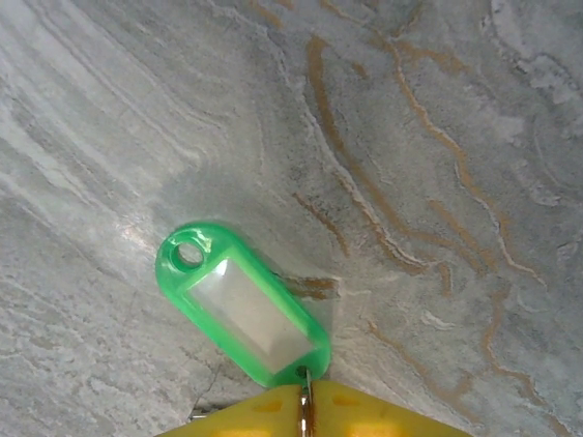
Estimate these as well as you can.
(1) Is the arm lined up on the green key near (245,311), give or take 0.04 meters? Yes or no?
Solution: yes
